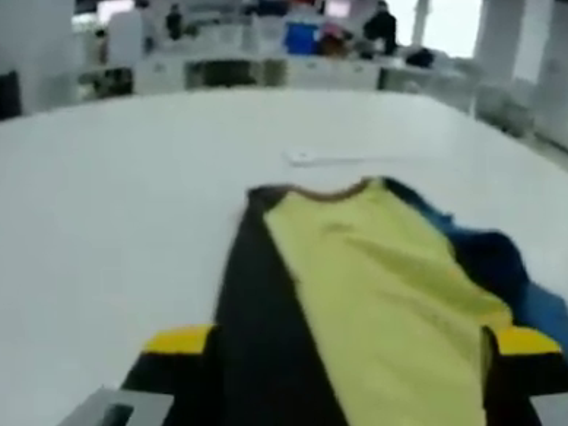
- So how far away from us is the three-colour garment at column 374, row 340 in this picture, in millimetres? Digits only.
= 217
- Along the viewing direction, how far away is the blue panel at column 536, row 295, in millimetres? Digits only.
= 214
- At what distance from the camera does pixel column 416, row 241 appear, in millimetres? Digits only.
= 322
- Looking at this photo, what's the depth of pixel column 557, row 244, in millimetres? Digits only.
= 318
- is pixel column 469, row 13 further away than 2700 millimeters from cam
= Yes
